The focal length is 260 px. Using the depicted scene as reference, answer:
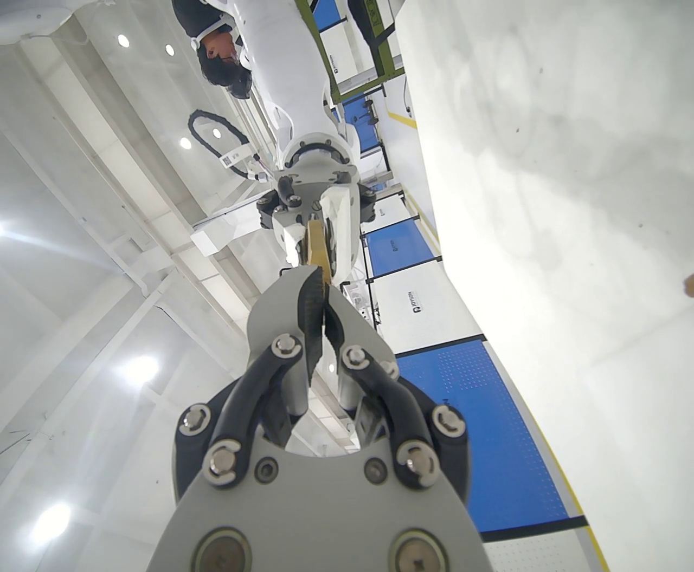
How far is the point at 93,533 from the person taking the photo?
2.107 meters

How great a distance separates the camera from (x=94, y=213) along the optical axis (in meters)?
2.837

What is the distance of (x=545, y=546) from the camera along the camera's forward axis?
1.299 metres

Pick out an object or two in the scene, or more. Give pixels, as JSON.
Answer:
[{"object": "key", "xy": [325, 278]}, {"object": "padlock", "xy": [313, 244]}]

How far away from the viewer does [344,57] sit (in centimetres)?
470.8

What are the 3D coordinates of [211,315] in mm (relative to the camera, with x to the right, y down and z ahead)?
(-1815, 408, 3981)

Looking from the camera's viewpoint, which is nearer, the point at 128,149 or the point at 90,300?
the point at 90,300

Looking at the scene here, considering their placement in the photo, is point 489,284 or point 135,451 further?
point 135,451

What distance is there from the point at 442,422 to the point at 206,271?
13.975ft

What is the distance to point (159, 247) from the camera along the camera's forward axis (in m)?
3.446

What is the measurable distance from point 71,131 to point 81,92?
0.455 meters

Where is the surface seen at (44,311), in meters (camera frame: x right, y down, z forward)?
(-2.656, 0.207, 2.235)

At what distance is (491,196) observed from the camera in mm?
322

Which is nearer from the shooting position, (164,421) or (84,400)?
(84,400)

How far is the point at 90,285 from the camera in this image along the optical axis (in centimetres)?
262.8

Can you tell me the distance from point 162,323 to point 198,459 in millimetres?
3763

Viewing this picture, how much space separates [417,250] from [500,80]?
3902 mm

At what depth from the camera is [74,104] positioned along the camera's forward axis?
8.661 feet
